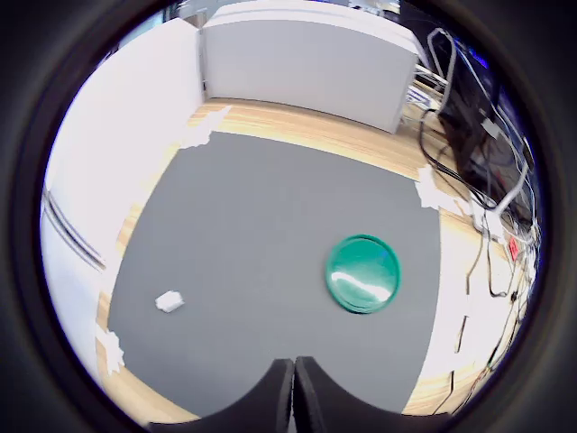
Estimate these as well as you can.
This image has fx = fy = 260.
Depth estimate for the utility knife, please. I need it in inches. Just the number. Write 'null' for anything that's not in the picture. null
Give the pixel coordinates of a green lid. Write 'null' for anything that's not in the picture. (362, 273)
How much distance separates the camera from the surface at (125, 190)? I need it in inches. Just the number. 10.5
